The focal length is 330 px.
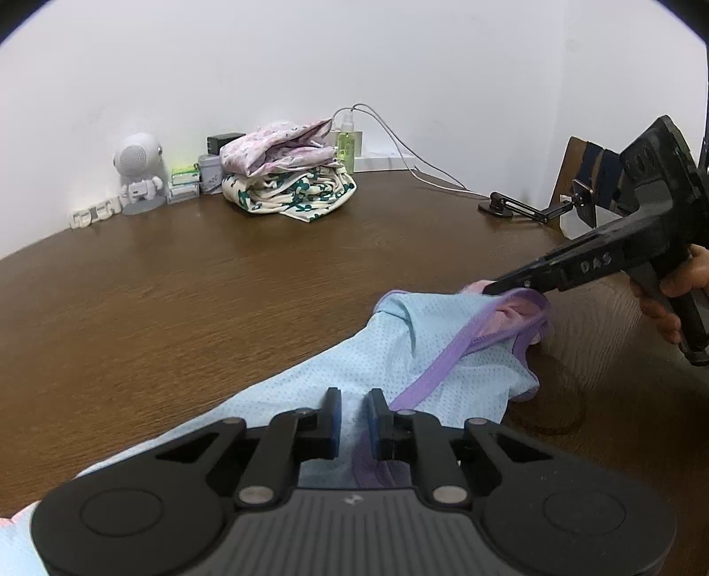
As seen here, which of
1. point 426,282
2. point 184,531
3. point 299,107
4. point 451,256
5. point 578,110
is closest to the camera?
point 184,531

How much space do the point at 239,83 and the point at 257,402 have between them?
58.0 cm

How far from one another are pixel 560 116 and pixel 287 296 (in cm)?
130.5

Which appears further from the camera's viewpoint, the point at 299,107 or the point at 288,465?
the point at 299,107

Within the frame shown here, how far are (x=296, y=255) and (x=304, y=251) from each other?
0.040 ft

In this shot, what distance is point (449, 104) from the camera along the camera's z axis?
2.244 ft

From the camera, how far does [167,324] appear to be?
22.7 cm

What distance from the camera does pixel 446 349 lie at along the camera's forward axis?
18.6 cm

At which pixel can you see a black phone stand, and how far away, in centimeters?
(523,208), 48.9 centimeters

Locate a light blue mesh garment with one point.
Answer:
(426, 355)

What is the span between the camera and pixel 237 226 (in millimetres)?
377

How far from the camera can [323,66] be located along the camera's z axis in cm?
50.6

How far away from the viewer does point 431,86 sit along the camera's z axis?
63.4 cm

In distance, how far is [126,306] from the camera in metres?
0.24

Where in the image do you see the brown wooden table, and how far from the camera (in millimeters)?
(200, 284), 274 millimeters

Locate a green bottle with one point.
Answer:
(346,146)

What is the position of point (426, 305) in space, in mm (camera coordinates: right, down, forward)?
(47, -9, 214)

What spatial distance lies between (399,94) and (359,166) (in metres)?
0.22

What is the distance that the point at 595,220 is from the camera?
18.81 inches

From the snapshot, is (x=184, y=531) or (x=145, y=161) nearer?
(x=184, y=531)

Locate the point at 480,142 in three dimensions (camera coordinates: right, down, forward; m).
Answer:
(0.358, -0.507, 0.801)
